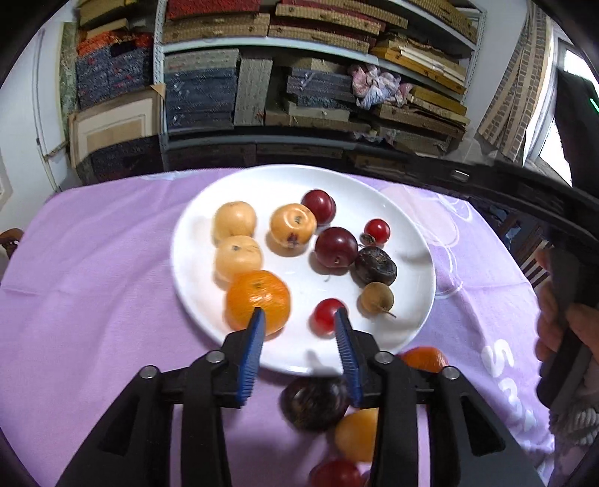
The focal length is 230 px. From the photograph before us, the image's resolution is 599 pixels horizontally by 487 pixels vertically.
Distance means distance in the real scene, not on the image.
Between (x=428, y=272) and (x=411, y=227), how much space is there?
0.216 ft

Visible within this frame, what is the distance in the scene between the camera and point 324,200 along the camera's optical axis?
23.5cm

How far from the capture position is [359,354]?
0.078m

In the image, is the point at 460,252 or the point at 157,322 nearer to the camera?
the point at 157,322

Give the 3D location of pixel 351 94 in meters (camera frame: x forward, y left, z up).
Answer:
(1.035, -0.280, 0.890)

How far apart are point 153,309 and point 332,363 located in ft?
0.510

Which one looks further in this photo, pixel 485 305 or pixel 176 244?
pixel 485 305

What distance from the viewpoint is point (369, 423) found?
106 mm

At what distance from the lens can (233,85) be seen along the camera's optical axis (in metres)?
0.927

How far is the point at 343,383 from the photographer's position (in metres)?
0.139

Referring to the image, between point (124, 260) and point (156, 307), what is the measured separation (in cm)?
7.9

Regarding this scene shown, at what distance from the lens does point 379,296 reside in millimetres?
181

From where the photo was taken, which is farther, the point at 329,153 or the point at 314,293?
the point at 329,153

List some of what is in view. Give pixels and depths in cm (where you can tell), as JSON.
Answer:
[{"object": "yellow fruit", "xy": [356, 436], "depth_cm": 10.2}, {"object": "dark purple fruit", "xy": [375, 266], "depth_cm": 20.0}, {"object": "red fruit", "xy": [335, 474]}, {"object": "white plate", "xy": [374, 195], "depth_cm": 28.2}, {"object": "mandarin", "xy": [258, 300], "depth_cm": 14.3}, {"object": "small brown longan", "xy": [377, 299], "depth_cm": 18.0}]

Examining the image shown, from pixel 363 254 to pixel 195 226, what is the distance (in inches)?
6.43

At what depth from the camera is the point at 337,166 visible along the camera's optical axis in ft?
4.342

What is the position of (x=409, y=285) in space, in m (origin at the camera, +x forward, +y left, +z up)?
(0.210, -0.107, -0.031)

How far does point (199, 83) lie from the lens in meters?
0.860
